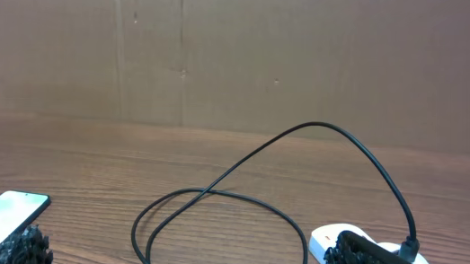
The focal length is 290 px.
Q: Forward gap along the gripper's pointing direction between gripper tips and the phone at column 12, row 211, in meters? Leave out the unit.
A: 0.233
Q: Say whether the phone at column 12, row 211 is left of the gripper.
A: yes
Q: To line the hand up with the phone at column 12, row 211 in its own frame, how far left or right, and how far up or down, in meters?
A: 0.241 to the left and 0.175 down
